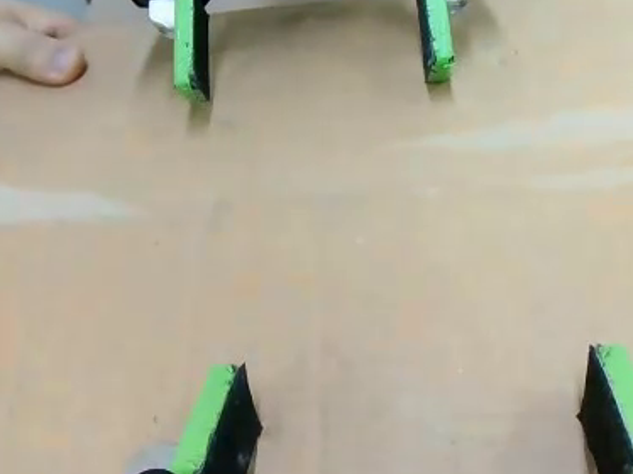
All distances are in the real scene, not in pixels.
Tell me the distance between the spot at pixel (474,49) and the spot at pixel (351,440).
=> ~6.4 inches
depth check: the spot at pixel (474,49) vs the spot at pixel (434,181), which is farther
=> the spot at pixel (474,49)
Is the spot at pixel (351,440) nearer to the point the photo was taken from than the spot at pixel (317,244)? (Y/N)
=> Y
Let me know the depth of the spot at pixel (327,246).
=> ~7.4 inches
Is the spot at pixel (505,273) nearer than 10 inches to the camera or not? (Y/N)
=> Y
